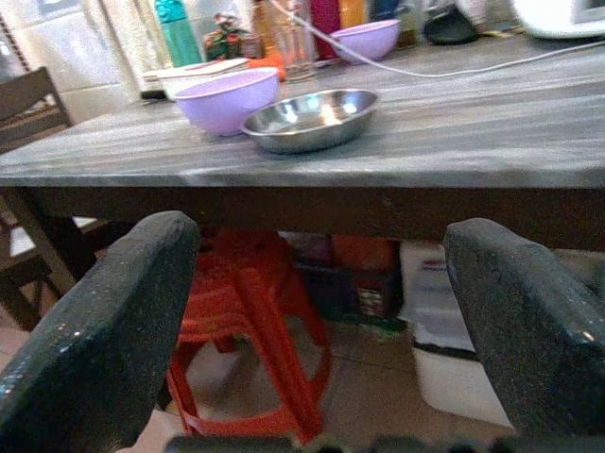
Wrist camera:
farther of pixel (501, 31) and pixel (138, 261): pixel (501, 31)
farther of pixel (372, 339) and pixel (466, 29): pixel (372, 339)
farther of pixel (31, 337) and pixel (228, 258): pixel (228, 258)
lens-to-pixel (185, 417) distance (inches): 33
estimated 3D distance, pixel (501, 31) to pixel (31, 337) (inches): 35
